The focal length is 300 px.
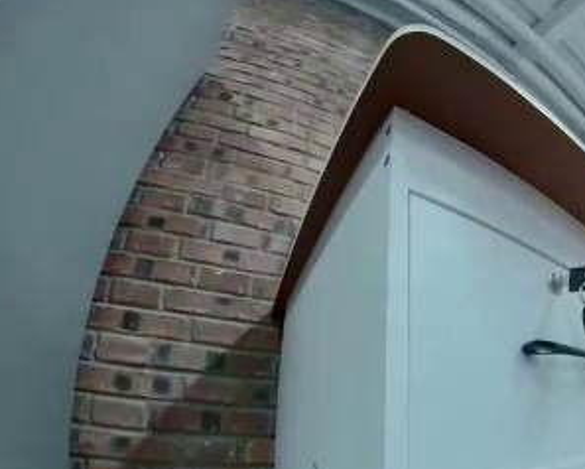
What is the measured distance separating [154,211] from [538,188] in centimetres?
75.5

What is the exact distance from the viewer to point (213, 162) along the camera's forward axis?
86.0 cm

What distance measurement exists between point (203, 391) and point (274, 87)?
0.951 metres

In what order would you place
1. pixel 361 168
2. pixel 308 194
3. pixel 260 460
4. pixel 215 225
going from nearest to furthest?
pixel 361 168, pixel 260 460, pixel 215 225, pixel 308 194

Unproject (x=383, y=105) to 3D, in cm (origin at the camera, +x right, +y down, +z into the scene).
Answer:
(6.1, -10.1, 22.8)

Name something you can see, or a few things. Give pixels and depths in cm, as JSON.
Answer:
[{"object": "red brick wall", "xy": [188, 288], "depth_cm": 67.2}]

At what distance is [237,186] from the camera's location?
0.835m

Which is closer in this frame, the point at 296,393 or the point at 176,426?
the point at 296,393

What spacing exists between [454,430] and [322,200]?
26.4 cm

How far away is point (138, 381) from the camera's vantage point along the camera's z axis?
1.815 feet

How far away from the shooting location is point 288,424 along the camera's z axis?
0.354 meters

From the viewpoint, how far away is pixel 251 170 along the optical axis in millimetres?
873

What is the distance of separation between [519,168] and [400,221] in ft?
0.516

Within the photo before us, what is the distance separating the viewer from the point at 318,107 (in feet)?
3.541

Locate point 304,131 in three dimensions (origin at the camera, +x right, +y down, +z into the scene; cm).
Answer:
(2.7, -32.5, 100.1)

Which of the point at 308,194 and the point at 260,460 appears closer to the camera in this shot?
the point at 260,460

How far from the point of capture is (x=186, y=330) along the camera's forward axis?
0.623 m

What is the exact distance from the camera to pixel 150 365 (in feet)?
1.882
